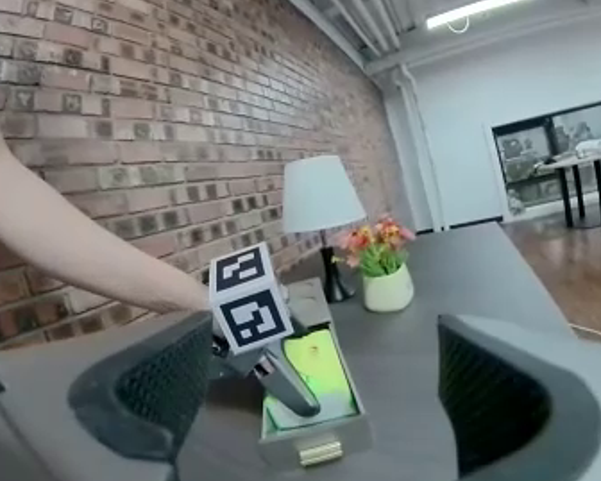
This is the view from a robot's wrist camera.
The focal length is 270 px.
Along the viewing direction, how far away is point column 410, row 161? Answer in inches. 133.9 in
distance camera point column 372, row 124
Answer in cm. 261.7 cm
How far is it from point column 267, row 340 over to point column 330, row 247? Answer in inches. 17.8 in
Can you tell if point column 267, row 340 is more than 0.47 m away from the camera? No
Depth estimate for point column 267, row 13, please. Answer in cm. 116.1 cm
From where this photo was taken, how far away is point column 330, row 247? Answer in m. 0.692 m
